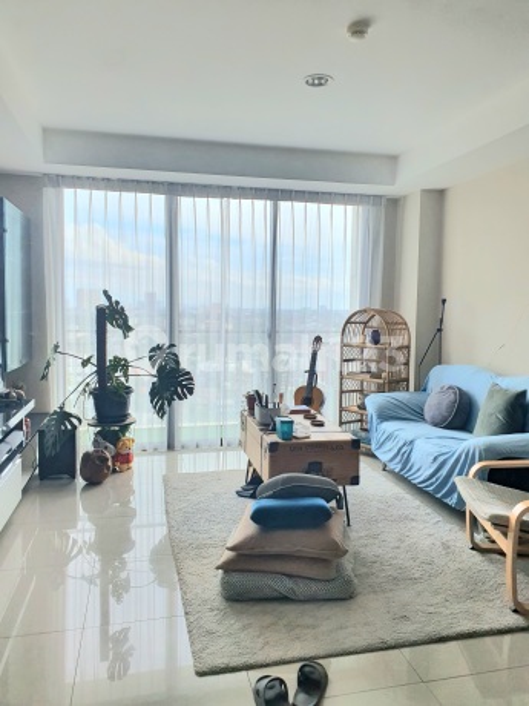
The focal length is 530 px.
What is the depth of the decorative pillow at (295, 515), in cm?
263.0
